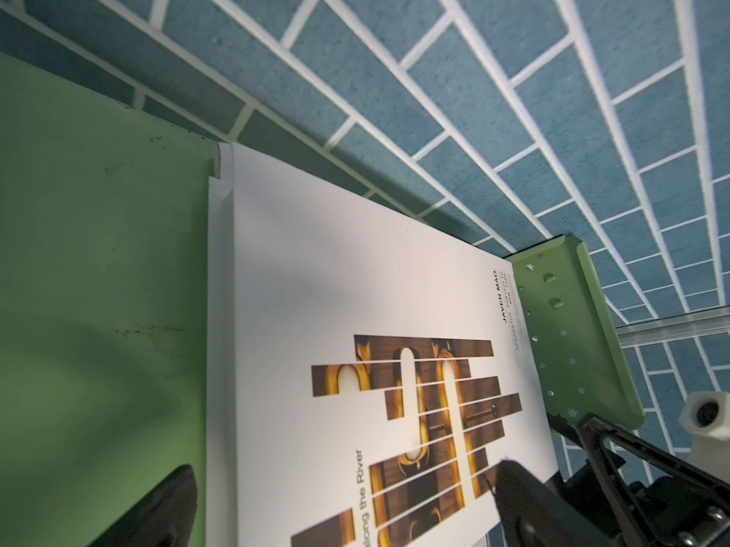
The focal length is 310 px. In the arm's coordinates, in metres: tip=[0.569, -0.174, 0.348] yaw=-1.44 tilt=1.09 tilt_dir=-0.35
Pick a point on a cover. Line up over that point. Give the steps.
Cover: pixel (346, 285)
Where the gripper would land: (307, 464)
Offset right in the image ≈ 0.019 m
Offset up in the image ≈ 0.073 m
Image right, in the arm's axes = (cos(yaw), sin(yaw)) = (cos(-1.44), sin(-1.44)) = (0.130, -0.991)
Image up, in the arm's axes = (-sin(yaw), cos(yaw)) = (0.991, 0.130)
Move = offset right * image right + offset up * image up = 0.019 * (0.130, -0.991) + 0.073 * (0.991, 0.130) = (0.075, -0.009) m
Goal = tip + move = (0.569, -0.174) + (0.075, -0.009) = (0.644, -0.183) m
Length of the move = sqrt(0.075^2 + (-0.009)^2) = 0.076 m
Lined up before moving (within 0.02 m)? 0.076 >= 0.02, so no
